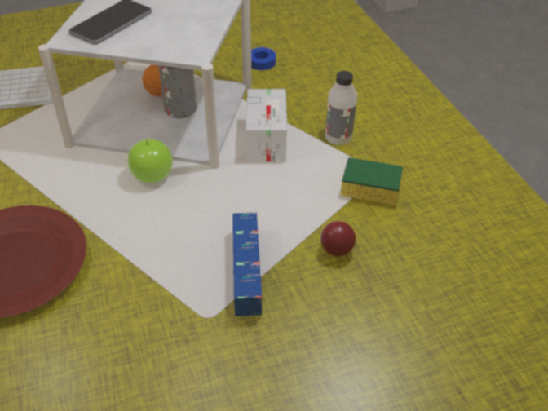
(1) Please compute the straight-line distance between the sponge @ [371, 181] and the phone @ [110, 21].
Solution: Around 53.8cm, point to point.
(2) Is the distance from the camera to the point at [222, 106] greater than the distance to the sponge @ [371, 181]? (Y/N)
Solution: Y
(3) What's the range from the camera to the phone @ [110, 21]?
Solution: Roughly 116.4cm from the viewpoint.
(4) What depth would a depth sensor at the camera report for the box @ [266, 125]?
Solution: The box @ [266, 125] sits about 118.9cm away.
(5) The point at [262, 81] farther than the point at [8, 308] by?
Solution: Something like 45.8cm.
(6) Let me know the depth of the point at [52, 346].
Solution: I'd say 94.0cm.
